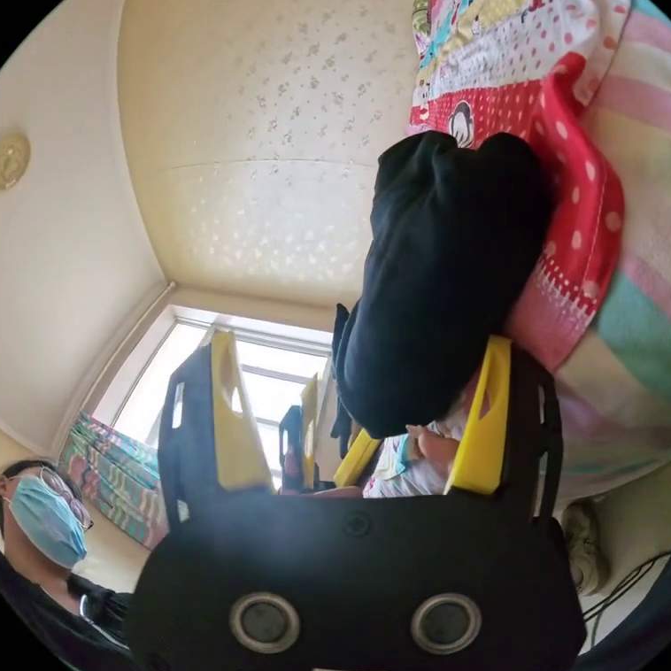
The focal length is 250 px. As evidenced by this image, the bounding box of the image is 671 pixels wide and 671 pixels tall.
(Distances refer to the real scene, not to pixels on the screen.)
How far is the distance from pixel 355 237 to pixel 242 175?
869 mm

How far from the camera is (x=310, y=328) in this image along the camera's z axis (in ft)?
6.48

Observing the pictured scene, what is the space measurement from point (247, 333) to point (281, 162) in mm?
1416

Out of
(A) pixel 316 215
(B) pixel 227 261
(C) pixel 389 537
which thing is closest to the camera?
(C) pixel 389 537

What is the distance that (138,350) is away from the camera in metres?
1.78

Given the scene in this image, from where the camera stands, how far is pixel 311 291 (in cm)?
202.6

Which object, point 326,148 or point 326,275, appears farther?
point 326,275

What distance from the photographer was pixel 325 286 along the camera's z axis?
1.95 metres

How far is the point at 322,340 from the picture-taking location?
2.03 meters

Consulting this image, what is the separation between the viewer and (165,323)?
2.11 m

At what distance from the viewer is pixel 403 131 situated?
1.01m

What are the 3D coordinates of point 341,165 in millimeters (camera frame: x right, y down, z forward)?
(17, -976, 1235)

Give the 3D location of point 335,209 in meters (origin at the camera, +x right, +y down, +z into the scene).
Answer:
(-0.013, -0.798, 1.454)

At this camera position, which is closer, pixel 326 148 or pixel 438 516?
pixel 438 516

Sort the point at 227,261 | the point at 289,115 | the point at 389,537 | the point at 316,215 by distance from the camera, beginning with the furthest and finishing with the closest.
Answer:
1. the point at 227,261
2. the point at 316,215
3. the point at 289,115
4. the point at 389,537

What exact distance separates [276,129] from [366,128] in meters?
0.52

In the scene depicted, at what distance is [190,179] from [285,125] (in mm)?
839

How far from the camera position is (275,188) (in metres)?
1.42

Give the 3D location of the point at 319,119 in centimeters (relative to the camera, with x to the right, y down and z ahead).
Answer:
(-11.4, -117.4, 104.5)

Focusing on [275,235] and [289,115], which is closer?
[289,115]

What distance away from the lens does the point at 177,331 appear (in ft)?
7.16

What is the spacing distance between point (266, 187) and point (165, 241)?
4.021 feet

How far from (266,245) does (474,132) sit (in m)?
1.78
